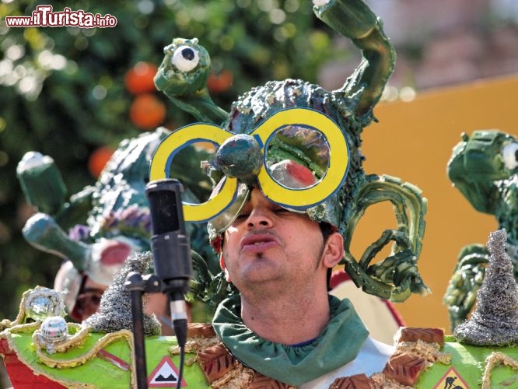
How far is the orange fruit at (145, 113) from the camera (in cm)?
1475.8
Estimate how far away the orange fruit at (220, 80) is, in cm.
1520.3
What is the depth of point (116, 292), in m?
7.879
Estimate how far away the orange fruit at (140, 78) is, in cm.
1491.4
